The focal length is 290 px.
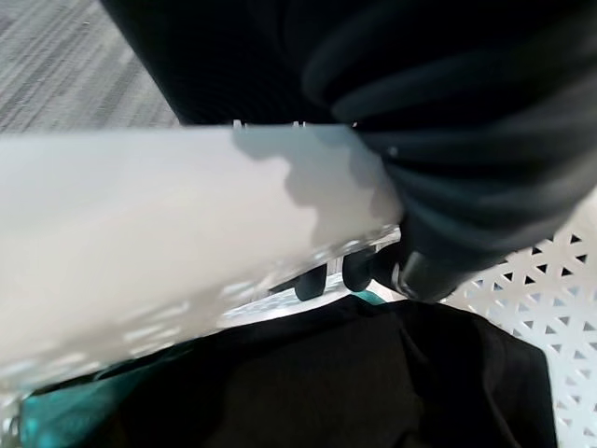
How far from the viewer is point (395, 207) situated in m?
0.080

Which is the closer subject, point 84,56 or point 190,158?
point 190,158

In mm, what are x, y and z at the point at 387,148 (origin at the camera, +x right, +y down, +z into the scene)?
(19, -21, 65)

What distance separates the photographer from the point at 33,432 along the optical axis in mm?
99

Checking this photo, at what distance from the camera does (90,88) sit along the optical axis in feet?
2.130

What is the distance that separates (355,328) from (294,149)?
0.105 metres

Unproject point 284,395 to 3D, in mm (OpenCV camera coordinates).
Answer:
(-8, 62, 118)

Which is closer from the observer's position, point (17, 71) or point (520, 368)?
point (520, 368)

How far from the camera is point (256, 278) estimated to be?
0.078 m

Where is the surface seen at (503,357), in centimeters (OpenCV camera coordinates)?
(10.1, 5.9, 14.7)

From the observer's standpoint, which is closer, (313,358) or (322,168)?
(322,168)

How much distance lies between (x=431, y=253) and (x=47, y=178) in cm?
8.1

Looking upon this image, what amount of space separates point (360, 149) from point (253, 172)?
0.093ft

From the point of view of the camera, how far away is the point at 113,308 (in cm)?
5.7

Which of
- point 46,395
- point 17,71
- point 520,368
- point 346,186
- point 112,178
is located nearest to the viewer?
point 112,178

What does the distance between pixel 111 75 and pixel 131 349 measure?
2.722 feet

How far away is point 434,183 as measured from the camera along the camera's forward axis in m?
0.062

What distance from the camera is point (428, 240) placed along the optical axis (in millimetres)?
73

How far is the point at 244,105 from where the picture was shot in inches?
2.58

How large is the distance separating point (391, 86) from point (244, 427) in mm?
117

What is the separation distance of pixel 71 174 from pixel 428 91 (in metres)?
0.063

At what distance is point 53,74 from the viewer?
0.613 m

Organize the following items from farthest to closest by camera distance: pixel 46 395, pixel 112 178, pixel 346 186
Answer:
pixel 46 395
pixel 346 186
pixel 112 178
